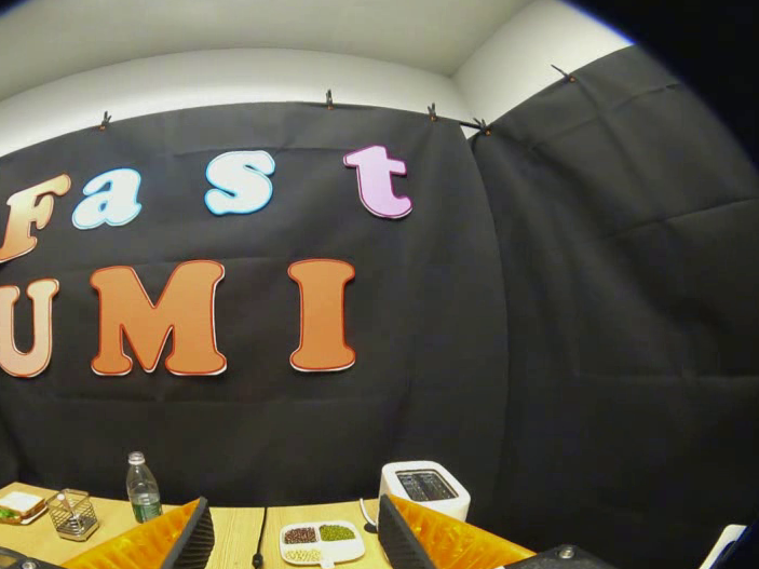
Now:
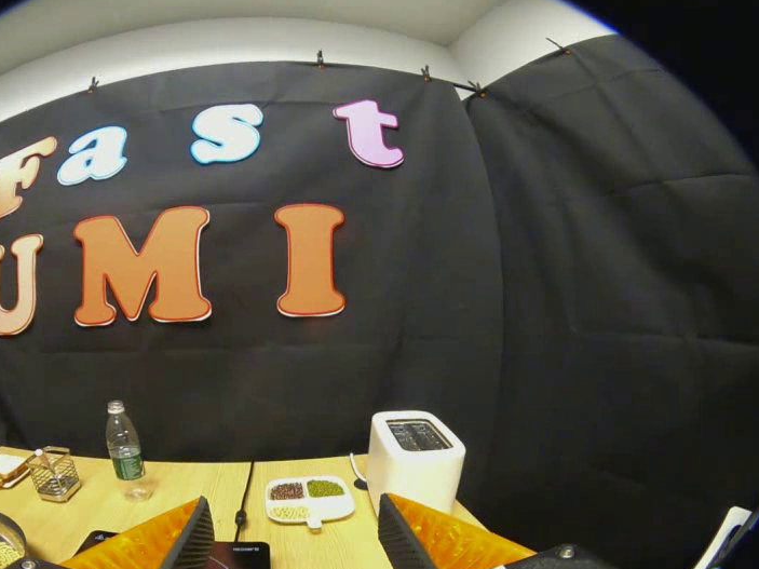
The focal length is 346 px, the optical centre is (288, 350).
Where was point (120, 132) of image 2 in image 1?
[134, 175]
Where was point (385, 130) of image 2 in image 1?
[394, 177]
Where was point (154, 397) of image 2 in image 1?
[171, 446]
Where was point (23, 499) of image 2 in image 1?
[42, 536]
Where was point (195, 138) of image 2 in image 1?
[209, 187]
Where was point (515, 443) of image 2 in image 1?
[519, 483]
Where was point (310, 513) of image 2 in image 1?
[323, 555]
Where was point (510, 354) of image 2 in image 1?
[514, 399]
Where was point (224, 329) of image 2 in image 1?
[238, 383]
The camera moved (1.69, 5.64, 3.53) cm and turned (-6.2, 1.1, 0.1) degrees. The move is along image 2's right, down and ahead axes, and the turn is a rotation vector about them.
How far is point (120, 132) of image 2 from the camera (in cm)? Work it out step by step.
Same point in image 1: (134, 175)
Lens distortion: too large to triangulate
Depth by eye ~ 76.0 cm
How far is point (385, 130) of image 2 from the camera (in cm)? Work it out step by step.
Same point in image 1: (394, 177)
Lens distortion: too large to triangulate
Depth by eye ~ 84.1 cm
